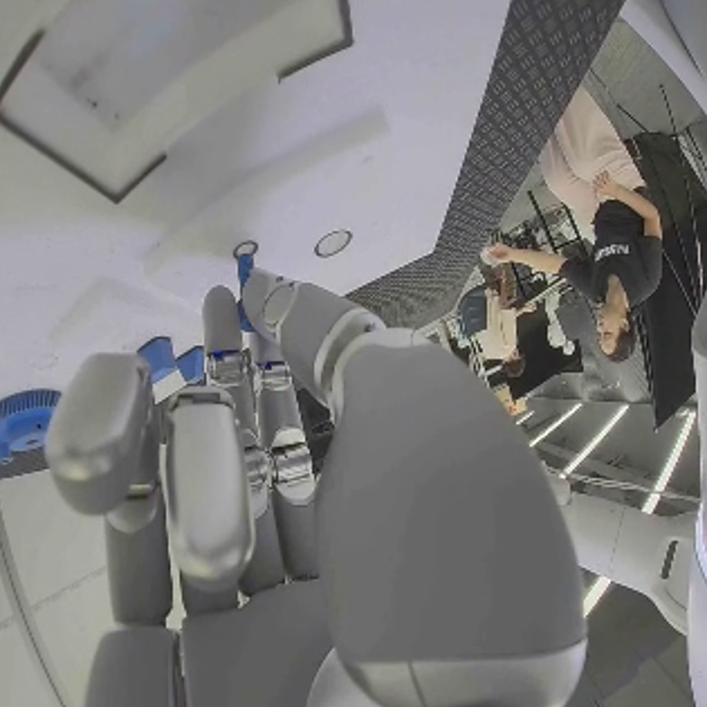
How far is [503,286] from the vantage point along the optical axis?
2.283 m

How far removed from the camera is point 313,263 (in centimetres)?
17.6

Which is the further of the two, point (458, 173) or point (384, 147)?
point (458, 173)

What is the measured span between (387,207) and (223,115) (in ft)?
0.349

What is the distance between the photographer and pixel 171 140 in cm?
7.0

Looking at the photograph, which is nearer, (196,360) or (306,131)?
(306,131)

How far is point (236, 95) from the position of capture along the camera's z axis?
6.9 cm

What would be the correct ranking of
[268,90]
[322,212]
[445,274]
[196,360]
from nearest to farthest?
1. [268,90]
2. [322,212]
3. [196,360]
4. [445,274]

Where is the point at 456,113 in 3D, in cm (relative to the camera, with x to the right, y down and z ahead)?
(4.6, -8.6, 11.7)

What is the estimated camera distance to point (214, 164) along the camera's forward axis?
0.280 feet

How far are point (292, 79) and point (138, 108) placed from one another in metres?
0.042

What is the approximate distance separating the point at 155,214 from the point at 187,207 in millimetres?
12

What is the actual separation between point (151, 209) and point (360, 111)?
7.8 centimetres

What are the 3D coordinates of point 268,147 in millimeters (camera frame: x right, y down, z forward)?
(-27, -56, 91)

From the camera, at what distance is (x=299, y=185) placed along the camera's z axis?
0.114 metres

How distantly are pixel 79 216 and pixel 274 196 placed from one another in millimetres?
71

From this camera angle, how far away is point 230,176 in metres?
0.092

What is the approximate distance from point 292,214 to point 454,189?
0.111 m

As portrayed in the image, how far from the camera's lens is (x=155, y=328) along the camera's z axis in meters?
0.151

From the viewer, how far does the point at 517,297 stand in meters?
2.280

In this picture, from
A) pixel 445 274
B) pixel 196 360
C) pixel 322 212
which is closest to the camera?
pixel 322 212

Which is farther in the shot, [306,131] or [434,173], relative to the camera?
[434,173]

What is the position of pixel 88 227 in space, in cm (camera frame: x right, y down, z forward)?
(-8.8, -3.7, 7.5)
